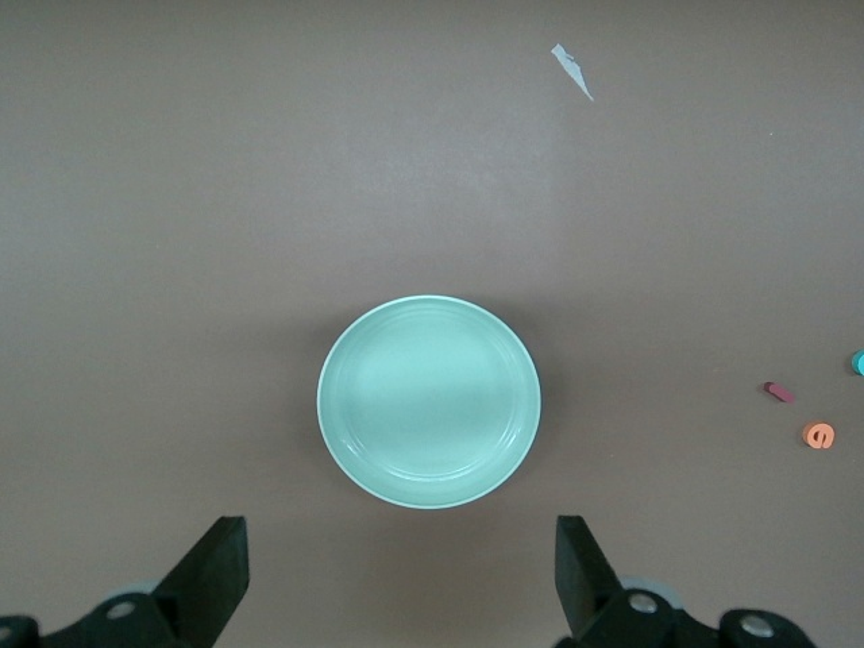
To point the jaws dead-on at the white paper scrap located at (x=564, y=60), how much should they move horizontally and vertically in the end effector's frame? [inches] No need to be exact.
5 inches right; 10 inches up
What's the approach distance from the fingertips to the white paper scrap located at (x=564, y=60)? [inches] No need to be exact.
12 inches
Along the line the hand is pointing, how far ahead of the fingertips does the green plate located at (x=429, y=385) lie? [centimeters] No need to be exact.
32 centimeters
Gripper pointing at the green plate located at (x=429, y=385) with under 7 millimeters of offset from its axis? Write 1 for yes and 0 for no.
0
